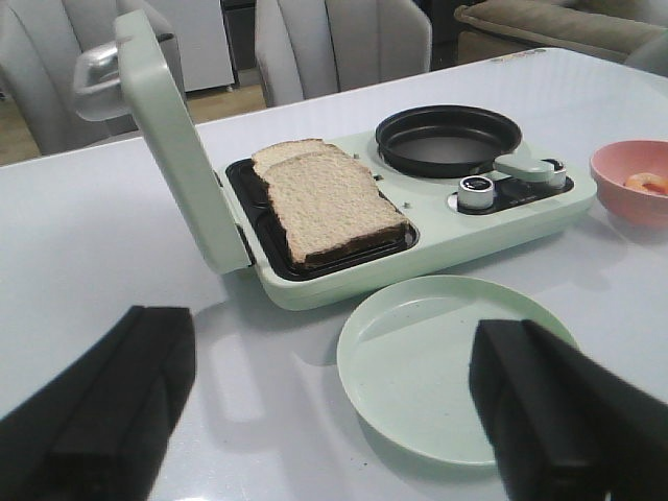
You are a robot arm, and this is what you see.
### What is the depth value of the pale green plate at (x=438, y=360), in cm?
40.8 cm.

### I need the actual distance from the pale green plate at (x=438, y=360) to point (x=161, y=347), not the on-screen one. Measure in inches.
13.7 in.

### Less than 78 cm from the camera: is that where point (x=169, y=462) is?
Yes.

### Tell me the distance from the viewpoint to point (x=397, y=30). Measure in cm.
136.0 cm.

